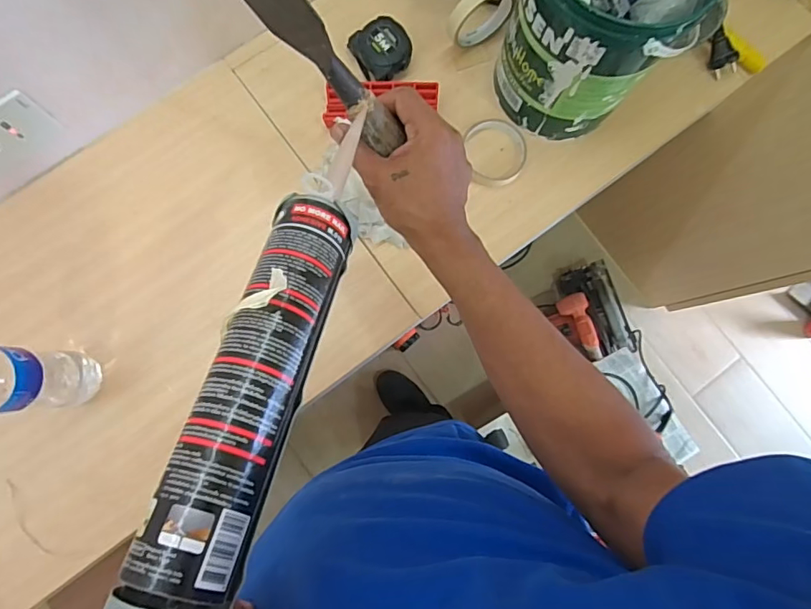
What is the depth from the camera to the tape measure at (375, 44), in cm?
63.6
